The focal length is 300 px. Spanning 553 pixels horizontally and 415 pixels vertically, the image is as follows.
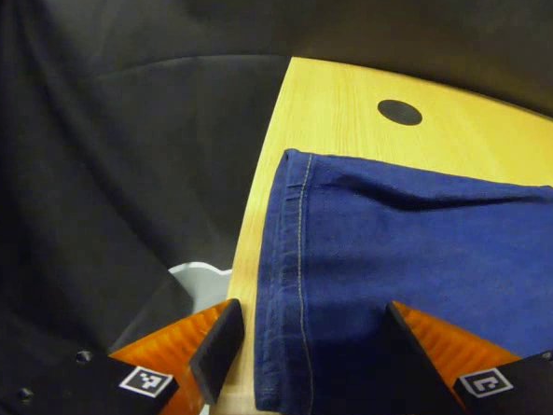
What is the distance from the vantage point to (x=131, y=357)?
8.8cm

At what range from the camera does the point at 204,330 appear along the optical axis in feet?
0.373

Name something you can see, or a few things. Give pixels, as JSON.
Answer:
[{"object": "cuff hem", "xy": [283, 285]}, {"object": "yellow table", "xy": [353, 99]}]

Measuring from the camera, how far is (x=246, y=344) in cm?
13.7

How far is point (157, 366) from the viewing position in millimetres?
85
